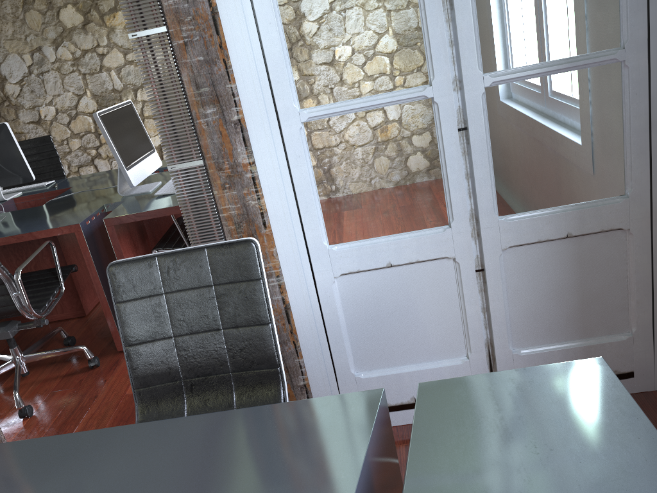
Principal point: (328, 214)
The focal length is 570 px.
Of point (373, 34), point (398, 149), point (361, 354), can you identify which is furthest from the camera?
point (361, 354)

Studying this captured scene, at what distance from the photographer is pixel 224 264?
1.52 metres

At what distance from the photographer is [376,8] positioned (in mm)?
1615

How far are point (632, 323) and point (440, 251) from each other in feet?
2.32

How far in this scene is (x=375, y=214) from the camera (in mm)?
1817

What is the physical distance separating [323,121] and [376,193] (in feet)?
0.92

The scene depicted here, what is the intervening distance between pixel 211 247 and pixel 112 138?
1.67 meters

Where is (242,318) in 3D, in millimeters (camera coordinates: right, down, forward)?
(-231, 281, 1533)

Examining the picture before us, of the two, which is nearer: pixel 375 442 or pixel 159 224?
pixel 375 442

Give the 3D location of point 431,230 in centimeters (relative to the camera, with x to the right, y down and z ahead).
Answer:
(33, 5, 183)

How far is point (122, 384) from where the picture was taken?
2699 millimetres

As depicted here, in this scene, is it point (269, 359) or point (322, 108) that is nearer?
point (269, 359)

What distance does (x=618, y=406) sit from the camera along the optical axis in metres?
1.04

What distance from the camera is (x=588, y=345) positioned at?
193cm

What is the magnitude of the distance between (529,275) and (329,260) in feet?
2.16

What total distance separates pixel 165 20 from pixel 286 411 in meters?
1.15

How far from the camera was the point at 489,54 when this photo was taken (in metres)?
1.64

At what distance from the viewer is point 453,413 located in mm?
1105

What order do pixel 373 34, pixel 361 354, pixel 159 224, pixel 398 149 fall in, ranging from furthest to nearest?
pixel 159 224, pixel 361 354, pixel 398 149, pixel 373 34

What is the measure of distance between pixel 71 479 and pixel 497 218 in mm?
1340

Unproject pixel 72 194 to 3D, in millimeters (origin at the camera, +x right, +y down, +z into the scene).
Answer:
(-1575, -126, 3491)

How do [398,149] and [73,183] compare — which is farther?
[73,183]

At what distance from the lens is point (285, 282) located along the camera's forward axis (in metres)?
1.89
